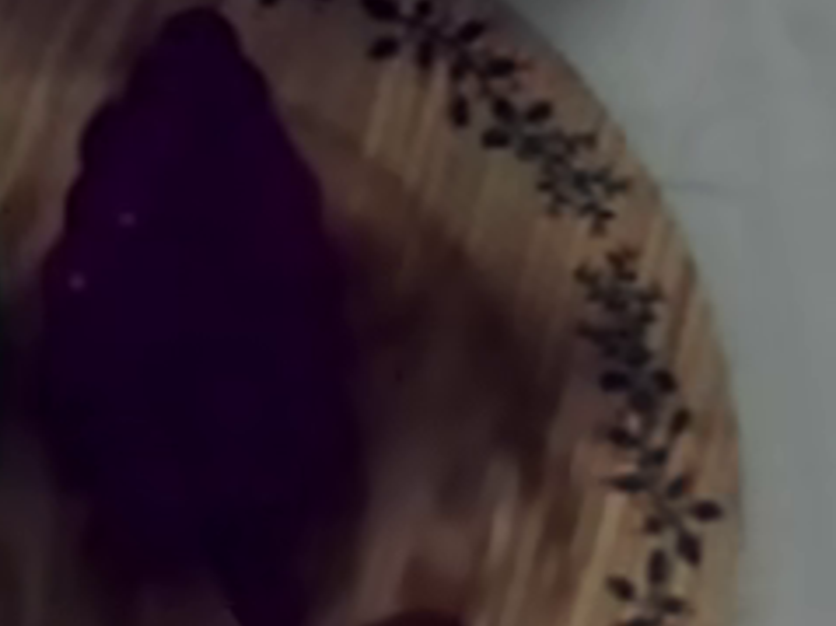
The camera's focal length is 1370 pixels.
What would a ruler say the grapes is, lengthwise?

0.114 metres.

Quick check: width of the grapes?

0.064 metres.

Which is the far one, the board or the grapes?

The board.

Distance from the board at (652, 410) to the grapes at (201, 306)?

0.114 metres.

